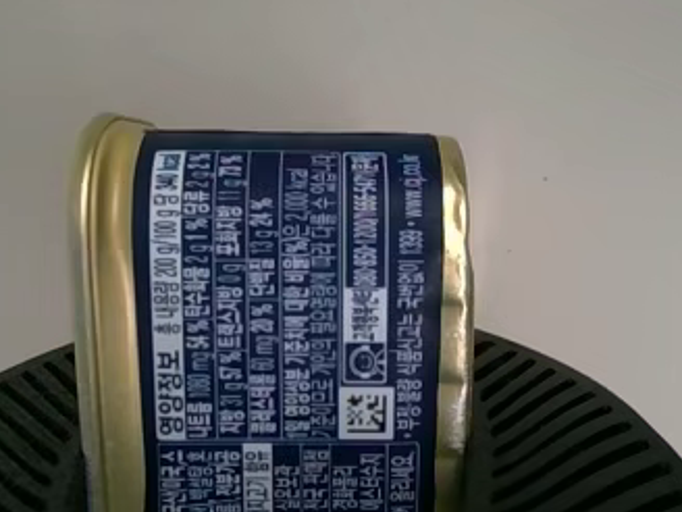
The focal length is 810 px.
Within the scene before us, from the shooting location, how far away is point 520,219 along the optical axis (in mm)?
186

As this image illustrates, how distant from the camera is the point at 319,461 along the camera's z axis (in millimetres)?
98

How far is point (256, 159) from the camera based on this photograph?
9.8 cm

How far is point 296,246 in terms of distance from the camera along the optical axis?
0.318 feet

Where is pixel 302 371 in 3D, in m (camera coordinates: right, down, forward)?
(-0.005, 0.014, 0.097)

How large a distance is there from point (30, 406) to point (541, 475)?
67mm

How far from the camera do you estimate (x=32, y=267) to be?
0.658 ft

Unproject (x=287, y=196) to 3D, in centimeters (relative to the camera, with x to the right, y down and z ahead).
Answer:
(-0.6, -0.7, 9.7)

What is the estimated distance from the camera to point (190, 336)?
0.097m

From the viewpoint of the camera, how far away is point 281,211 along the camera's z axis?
0.319ft

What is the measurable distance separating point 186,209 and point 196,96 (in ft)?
0.357

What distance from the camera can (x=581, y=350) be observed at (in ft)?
0.592

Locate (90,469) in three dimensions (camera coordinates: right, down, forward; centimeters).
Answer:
(-3.1, 2.6, 9.7)

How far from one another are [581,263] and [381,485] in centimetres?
10.1

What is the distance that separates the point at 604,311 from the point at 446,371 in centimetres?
9.4

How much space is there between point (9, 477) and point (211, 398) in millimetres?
25

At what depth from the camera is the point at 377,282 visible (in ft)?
0.320
